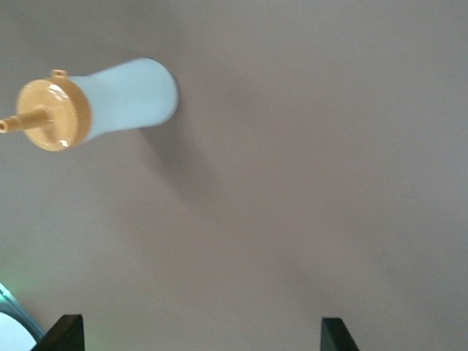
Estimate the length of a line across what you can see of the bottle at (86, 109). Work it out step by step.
True size ≈ 4.8 cm
Endpoints: (78, 76), (94, 137)
Size in the image = √((94 - 78)² + (137 - 76)²) = 63 px
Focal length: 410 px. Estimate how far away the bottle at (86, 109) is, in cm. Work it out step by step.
Depth = focal length × true size / size in the image = 410 × 4.8 / 63 = 31.2 cm
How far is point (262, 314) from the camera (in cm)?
46.9
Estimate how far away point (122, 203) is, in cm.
49.0
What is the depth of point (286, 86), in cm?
38.7
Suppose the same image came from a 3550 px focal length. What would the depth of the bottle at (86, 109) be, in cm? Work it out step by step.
Depth = focal length × true size / size in the image = 3550 × 4.8 / 63 = 270.5 cm
